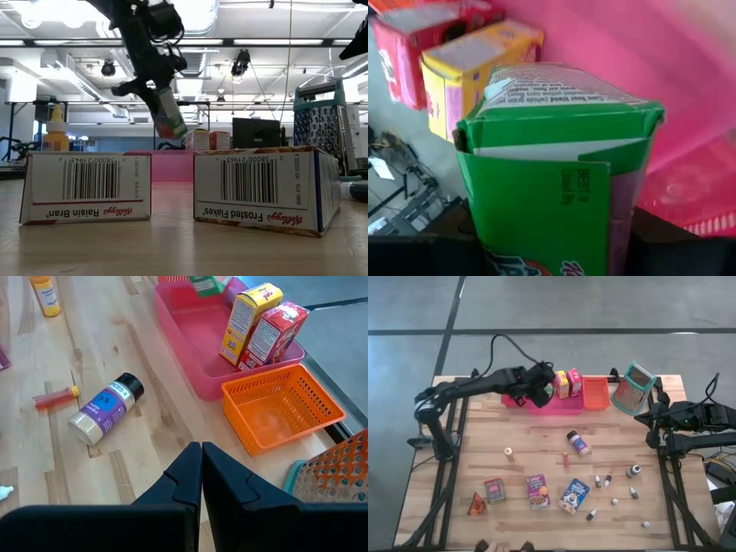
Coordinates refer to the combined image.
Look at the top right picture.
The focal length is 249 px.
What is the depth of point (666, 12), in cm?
18.7
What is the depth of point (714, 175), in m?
0.23
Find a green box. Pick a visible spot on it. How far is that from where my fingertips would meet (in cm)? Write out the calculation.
Where the fingertips would meet: pixel (541, 184), depth: about 11.0 cm
Green box: pixel (558, 176), depth: about 5.1 cm
Ahead = object depth - fingertip depth = 5.1 - 11.0 = -5.9 cm
Right of the fingertips: about -0.2 cm
Down from the fingertips: about -1.2 cm
Straight-line distance = sqrt(ahead^2 + right^2 + down^2) = sqrt((-5.9)^2 + (-0.2)^2 + (-1.2)^2) = 6.0 cm
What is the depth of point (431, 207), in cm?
285.7
